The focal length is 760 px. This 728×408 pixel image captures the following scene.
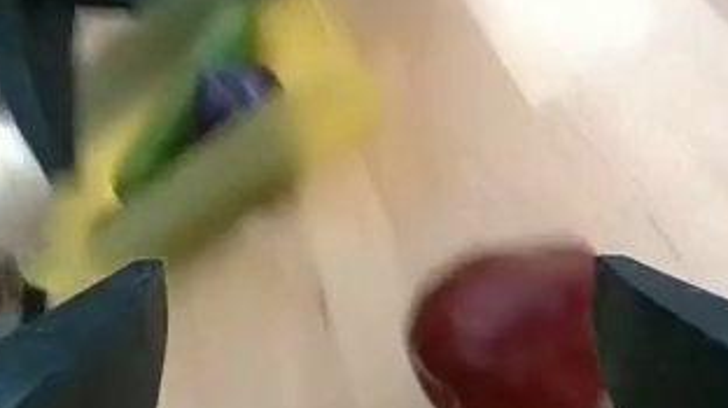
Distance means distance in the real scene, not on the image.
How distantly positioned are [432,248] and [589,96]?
10.8cm

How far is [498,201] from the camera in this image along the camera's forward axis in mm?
384

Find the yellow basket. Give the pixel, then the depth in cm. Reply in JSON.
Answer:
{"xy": [229, 124], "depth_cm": 46.9}

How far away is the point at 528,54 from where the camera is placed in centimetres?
42.0

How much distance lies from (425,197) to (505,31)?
0.109 m

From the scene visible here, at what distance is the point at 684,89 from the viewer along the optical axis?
0.358 m

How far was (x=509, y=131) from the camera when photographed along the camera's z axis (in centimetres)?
40.1

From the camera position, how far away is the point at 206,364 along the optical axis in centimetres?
43.9

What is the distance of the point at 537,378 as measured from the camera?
0.885 ft

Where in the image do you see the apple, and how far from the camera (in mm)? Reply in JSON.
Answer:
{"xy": [509, 343], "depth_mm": 270}

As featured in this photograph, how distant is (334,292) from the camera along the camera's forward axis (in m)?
0.413

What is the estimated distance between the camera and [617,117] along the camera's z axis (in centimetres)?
37.0

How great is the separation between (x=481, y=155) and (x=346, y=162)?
0.296ft

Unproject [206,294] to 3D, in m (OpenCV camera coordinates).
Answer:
(-0.099, 0.057, 0.468)

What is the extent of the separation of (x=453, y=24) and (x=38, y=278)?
12.18 inches

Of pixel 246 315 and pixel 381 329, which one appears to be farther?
pixel 246 315

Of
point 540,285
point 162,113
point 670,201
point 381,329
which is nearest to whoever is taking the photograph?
point 540,285

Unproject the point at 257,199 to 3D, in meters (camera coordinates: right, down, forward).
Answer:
(-0.069, -0.003, 0.477)
